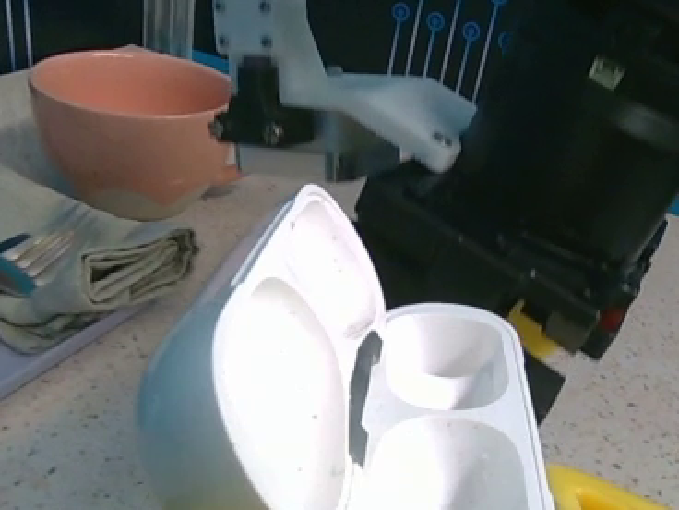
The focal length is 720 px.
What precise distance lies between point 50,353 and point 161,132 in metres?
0.139

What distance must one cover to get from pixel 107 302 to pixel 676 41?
0.265 metres

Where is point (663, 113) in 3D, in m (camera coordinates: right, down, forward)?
(0.069, -0.030, 0.147)

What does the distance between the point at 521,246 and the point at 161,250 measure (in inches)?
9.33

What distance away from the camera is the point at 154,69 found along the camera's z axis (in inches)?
19.23

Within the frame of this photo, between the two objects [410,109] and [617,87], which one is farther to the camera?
[410,109]

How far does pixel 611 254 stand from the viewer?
164 mm

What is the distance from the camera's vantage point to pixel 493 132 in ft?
0.552

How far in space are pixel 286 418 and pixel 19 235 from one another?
36.6 centimetres

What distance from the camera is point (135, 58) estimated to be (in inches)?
19.13

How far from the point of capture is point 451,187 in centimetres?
17.4

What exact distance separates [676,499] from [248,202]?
321mm

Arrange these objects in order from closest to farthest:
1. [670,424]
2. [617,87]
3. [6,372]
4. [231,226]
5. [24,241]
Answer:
1. [617,87]
2. [6,372]
3. [670,424]
4. [24,241]
5. [231,226]

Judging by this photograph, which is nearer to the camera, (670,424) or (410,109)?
(410,109)

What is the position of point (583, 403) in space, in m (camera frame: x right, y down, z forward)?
(0.125, 0.076, 0.355)

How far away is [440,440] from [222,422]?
2.9 centimetres

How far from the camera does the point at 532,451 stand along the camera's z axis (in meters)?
0.073

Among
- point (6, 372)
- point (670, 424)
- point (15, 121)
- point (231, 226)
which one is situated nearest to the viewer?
point (6, 372)

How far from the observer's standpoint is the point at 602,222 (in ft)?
0.524

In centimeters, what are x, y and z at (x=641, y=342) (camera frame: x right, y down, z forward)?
(17.9, 5.2, 40.9)

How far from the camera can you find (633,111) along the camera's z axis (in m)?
0.147

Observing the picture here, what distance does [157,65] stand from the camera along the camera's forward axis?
19.23 inches
